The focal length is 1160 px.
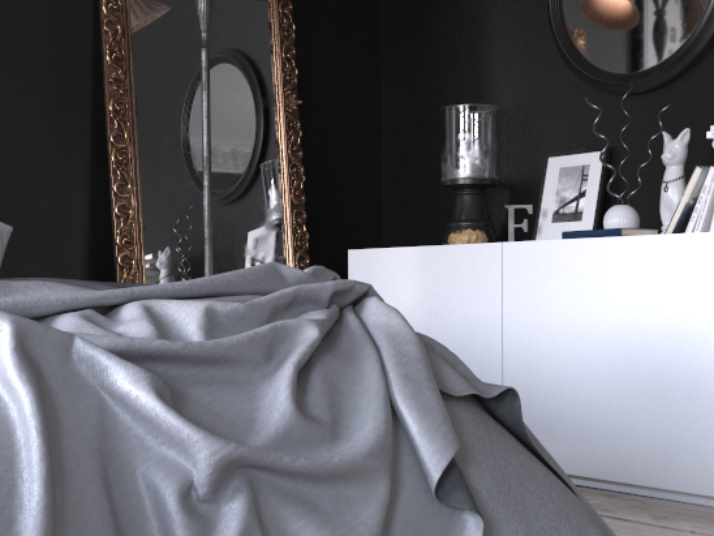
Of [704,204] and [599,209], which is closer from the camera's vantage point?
[704,204]

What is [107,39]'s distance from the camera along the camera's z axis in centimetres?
488

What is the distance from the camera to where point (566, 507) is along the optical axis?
2369 mm

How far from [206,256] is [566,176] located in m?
1.57

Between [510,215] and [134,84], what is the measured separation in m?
1.68

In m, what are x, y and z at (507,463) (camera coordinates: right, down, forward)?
(0.31, 0.40, 2.35)

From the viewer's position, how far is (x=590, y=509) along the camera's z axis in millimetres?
2569

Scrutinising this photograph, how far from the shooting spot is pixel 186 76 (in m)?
5.11

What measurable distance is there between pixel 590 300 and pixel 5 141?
239 centimetres

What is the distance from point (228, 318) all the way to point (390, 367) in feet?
1.09

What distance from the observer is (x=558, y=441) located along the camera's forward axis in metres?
4.12

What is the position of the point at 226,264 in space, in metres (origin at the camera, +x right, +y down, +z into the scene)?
(-0.58, -0.02, 5.12)

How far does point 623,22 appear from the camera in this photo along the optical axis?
4.69 m

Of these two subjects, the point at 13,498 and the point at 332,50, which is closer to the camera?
the point at 13,498

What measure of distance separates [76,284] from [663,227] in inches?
91.5

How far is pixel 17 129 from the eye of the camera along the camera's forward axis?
4685 millimetres

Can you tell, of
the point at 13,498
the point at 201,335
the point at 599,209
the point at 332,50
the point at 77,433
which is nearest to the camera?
the point at 13,498

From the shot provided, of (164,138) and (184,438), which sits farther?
(164,138)

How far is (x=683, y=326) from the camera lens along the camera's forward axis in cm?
372

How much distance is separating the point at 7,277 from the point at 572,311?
2238 mm

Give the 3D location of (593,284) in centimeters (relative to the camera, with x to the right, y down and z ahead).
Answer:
(82, 6, 401)

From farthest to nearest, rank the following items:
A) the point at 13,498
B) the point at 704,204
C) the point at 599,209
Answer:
the point at 599,209, the point at 704,204, the point at 13,498

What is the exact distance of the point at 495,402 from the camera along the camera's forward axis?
8.22ft
